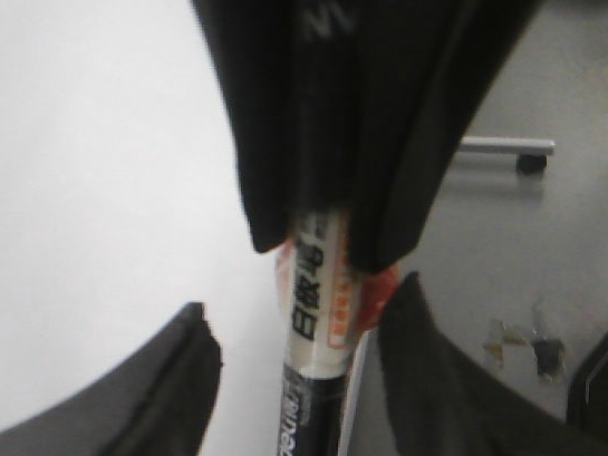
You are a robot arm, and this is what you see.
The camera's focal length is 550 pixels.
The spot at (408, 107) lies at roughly 8 centimetres from the camera.
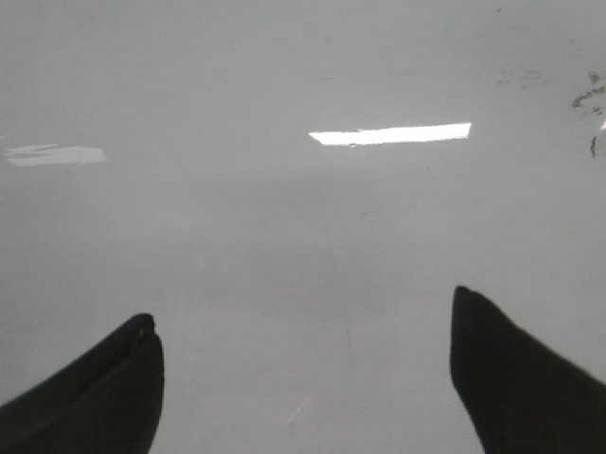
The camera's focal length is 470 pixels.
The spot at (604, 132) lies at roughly 32 centimetres from the camera.
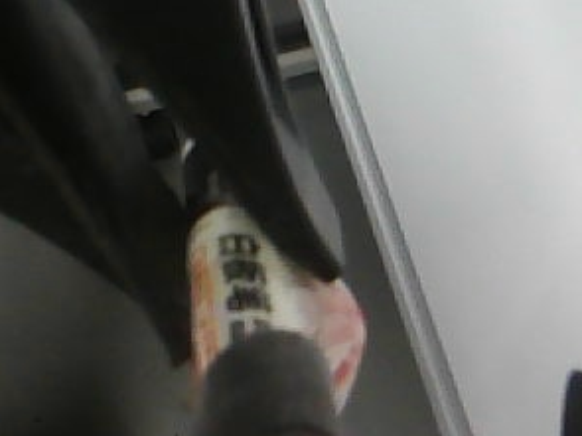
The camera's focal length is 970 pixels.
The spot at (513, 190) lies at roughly 40 centimetres from the camera.
